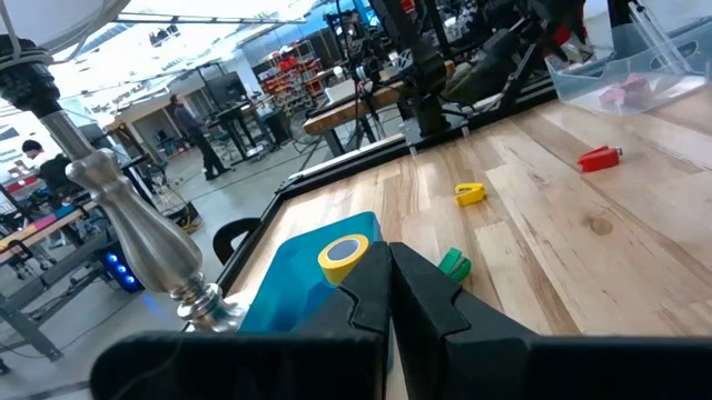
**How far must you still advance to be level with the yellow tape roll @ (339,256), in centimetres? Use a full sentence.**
Projected onto the approach axis, the distance from the fingertips to the yellow tape roll @ (339,256) comes to 26.4 cm.

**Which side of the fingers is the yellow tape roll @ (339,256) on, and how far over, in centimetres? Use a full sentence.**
The left-right offset of the yellow tape roll @ (339,256) with respect to the end effector is 3.2 cm left.

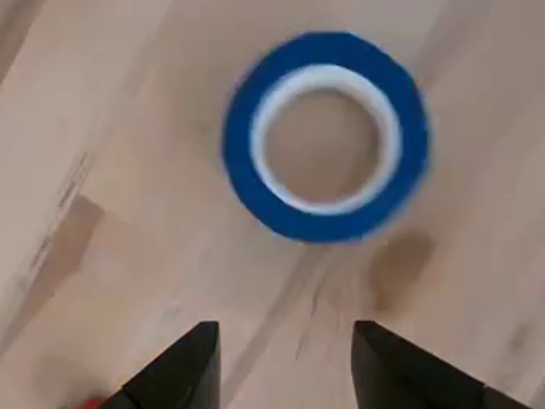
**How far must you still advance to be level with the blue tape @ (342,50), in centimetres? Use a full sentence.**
Projected onto the approach axis, the distance from the fingertips to the blue tape @ (342,50) comes to 7.9 cm.

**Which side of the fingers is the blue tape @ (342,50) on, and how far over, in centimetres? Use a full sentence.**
The left-right offset of the blue tape @ (342,50) with respect to the end effector is 2.0 cm right.

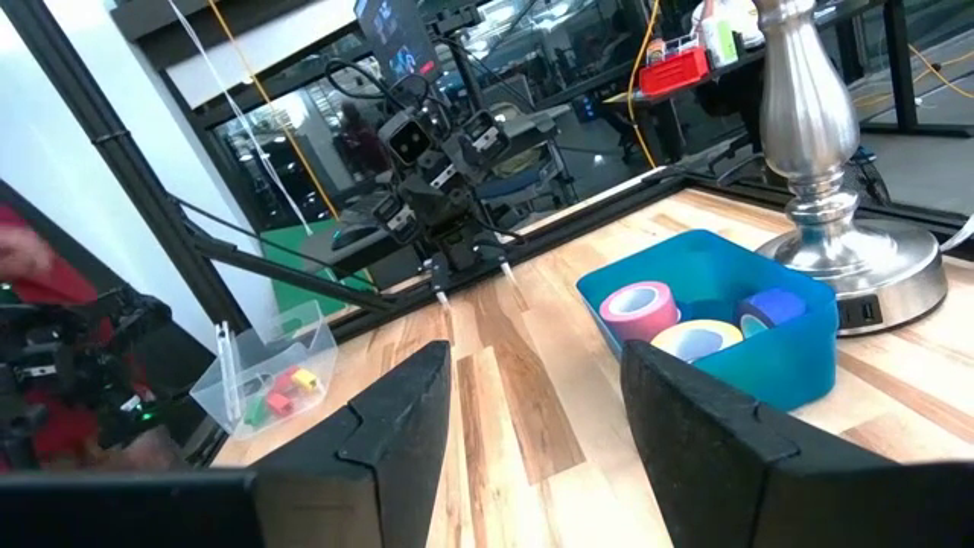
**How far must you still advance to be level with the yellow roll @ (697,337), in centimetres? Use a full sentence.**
Projected onto the approach axis, the distance from the fingertips to the yellow roll @ (697,337) comes to 20.4 cm.

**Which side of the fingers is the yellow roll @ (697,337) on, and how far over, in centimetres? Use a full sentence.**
The left-right offset of the yellow roll @ (697,337) with respect to the end effector is 12.4 cm right.

